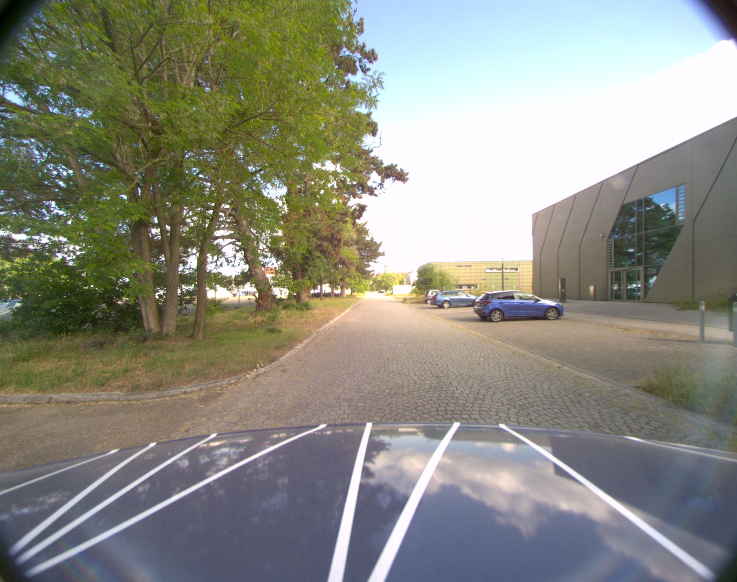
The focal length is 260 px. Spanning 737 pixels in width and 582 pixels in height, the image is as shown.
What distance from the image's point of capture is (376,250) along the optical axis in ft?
120

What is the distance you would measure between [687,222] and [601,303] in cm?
655

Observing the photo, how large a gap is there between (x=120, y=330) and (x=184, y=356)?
2516 millimetres

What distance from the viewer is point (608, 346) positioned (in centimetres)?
742

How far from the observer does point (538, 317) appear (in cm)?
1219

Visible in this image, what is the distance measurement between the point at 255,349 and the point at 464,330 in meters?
8.27

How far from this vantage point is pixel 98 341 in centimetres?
662

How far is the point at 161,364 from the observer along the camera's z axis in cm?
527

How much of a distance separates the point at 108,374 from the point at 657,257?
5406 centimetres

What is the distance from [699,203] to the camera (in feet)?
49.0

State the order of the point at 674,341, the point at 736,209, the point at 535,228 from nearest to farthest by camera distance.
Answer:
the point at 674,341 < the point at 736,209 < the point at 535,228

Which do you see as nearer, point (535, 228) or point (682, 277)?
point (682, 277)

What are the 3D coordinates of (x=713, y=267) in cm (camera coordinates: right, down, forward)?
(1913, -148, 1442)

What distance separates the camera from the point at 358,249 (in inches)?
1415

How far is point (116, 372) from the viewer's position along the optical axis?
192 inches

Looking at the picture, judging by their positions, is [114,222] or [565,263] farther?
[565,263]

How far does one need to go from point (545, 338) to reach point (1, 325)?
16.4 metres

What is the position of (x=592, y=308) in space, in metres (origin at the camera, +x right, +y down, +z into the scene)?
(14.18, 0.94, 16.50)

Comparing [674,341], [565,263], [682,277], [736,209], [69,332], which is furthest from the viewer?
[565,263]

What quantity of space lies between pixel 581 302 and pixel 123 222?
27.3 metres

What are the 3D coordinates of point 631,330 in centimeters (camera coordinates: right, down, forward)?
(943, 131, 935)

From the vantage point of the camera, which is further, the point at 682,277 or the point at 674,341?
the point at 682,277

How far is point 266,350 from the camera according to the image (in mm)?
6492
